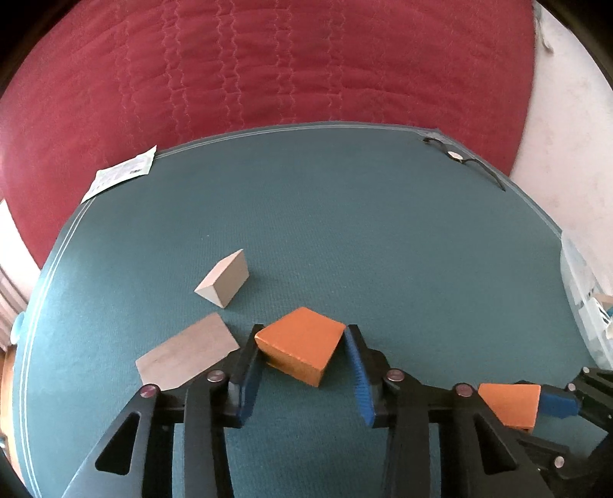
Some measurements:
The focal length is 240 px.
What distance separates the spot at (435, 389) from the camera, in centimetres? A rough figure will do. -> Maybe 7 cm.
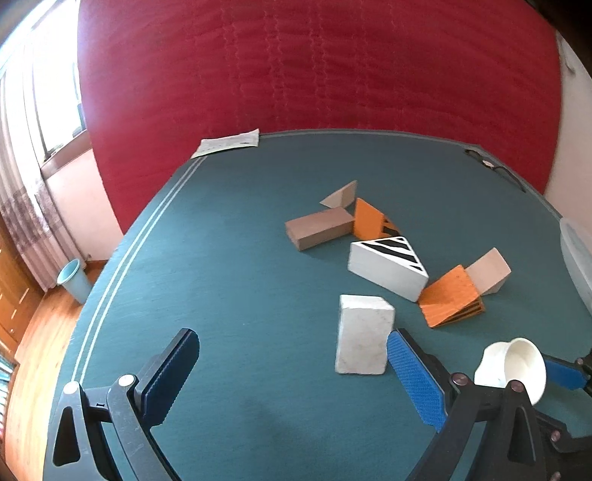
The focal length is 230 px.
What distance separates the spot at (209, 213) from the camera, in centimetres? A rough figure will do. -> Maybe 26 cm.
